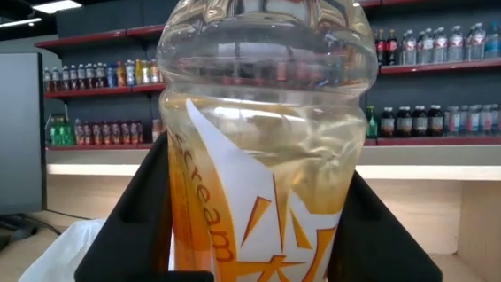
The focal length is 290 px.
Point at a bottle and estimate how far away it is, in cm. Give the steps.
Pixel: (456, 39)
Edge pixels: (455, 26), (455, 61)
Apparent size = 61 - 26 = 35 px
True size ~ 19.5 cm
Distance = focal length * true size / apparent size = 290 * 19.5 / 35 = 161.6 cm
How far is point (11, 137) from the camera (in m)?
0.515
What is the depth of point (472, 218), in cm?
42.7
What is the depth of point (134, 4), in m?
1.925
